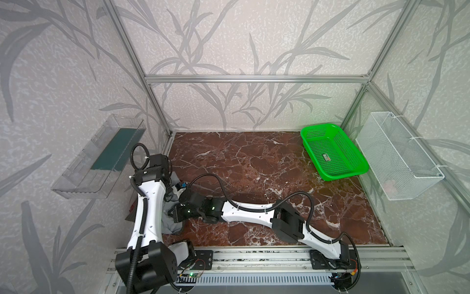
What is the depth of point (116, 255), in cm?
37.9
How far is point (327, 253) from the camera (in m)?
0.634
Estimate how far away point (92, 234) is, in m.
0.672
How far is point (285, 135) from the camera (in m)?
1.235
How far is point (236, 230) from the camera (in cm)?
84.0
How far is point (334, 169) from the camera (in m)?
1.048
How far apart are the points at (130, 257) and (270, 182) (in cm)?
72.9
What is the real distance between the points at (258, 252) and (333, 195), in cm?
48.0
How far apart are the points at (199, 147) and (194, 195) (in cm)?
59.4
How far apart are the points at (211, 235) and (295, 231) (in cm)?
43.6
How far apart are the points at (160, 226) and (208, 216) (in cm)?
18.9
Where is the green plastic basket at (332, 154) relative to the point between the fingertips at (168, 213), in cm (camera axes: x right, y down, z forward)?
85.6, -23.0, 35.7
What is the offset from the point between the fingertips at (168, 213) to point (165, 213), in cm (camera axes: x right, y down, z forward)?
-0.8, -0.3, -1.5
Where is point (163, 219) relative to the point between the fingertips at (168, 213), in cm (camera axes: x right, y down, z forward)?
-1.4, 2.2, -1.6
